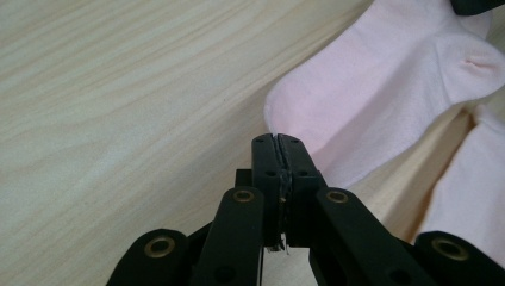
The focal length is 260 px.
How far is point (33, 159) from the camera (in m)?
0.13
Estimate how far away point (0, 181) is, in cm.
12.4
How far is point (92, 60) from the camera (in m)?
0.15
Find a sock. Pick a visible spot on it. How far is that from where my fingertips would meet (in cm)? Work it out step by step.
Where the fingertips would meet: pixel (274, 160), depth ≈ 11.4 cm
Sock: pixel (411, 62), depth ≈ 16.2 cm
Forward = object depth − fingertip depth = 16.2 − 11.4 = 4.8 cm
Right of the fingertips ≈ 9.1 cm
Down from the fingertips ≈ -5.8 cm
Distance = √(forward² + right² + down²) = √(4.8² + 9.1² + (-5.8)²) = 11.8 cm
